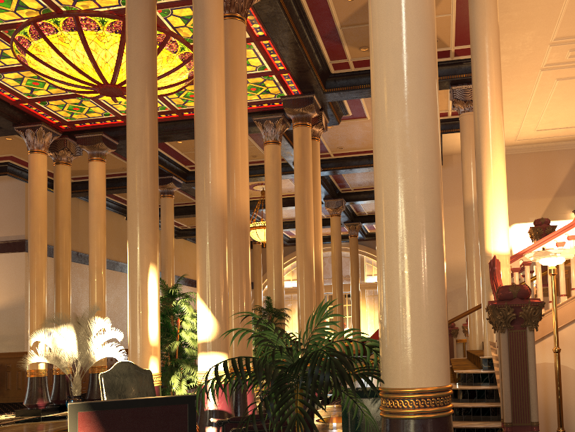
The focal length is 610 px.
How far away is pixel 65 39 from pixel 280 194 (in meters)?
4.79

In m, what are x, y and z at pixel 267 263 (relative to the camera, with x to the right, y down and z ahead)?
(-0.39, 0.97, 12.63)

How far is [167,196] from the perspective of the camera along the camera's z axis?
56.7 feet

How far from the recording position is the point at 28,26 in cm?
1008

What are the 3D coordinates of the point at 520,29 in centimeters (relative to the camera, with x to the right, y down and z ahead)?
(390, -313, 1056)

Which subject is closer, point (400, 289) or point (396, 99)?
point (400, 289)

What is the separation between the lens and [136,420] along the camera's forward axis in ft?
10.5

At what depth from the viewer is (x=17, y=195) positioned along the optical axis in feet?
57.9

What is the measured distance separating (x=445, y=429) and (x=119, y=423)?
5.51ft

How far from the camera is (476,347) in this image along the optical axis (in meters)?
10.7

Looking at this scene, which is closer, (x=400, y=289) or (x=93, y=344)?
(x=400, y=289)

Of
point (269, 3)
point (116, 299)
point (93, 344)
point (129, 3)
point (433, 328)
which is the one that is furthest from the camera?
point (116, 299)

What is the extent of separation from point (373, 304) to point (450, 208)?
38.7ft

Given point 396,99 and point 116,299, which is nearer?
point 396,99

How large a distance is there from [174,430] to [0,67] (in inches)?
399

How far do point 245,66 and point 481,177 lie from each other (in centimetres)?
336

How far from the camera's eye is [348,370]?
3171 mm

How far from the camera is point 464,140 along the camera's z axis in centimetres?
1158

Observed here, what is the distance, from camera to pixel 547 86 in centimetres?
1279

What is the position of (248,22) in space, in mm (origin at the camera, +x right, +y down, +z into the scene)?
(-613, -2943, 10142)

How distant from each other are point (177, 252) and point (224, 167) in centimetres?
1985

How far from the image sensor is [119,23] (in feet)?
32.5

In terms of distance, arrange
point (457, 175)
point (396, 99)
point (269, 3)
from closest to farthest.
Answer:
point (396, 99), point (269, 3), point (457, 175)
